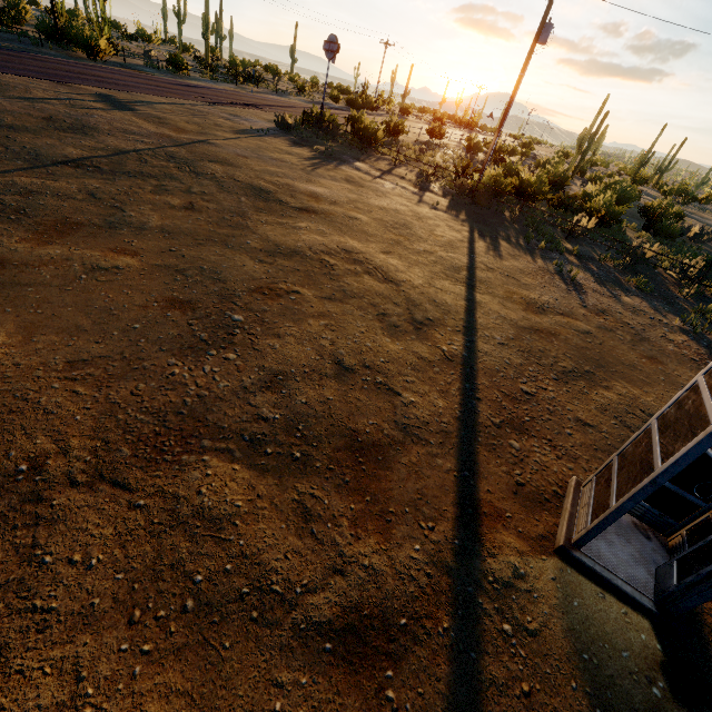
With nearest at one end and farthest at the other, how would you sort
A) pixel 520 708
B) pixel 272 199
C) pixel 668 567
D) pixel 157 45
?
pixel 520 708 < pixel 668 567 < pixel 272 199 < pixel 157 45

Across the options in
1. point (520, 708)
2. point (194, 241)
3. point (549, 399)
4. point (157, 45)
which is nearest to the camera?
point (520, 708)

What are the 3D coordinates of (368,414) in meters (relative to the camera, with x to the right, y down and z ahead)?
(0.17, 0.78, 4.74)

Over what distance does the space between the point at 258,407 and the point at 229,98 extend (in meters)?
28.3

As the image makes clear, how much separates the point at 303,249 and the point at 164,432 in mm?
5552

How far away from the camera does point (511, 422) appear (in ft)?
17.4

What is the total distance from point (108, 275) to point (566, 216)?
22.1m

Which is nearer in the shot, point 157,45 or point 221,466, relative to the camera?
point 221,466

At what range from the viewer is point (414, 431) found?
15.4 feet

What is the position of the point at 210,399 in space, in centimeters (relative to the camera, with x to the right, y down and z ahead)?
(-175, 53, 429)

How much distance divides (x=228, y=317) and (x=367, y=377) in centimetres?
241

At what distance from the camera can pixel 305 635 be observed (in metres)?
2.72

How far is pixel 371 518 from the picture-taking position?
11.8 feet

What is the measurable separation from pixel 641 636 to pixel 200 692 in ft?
12.5

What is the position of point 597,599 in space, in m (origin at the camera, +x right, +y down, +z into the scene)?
(2.37, 2.38, 3.48)

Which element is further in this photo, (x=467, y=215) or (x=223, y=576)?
(x=467, y=215)

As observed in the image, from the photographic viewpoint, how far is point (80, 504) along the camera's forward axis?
10.1 feet

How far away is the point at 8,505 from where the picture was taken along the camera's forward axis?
2.94m

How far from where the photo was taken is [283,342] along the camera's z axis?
548cm

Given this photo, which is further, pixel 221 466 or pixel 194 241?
pixel 194 241

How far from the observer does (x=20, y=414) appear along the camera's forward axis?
355 cm

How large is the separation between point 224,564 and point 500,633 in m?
2.42

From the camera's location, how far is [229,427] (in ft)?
13.3
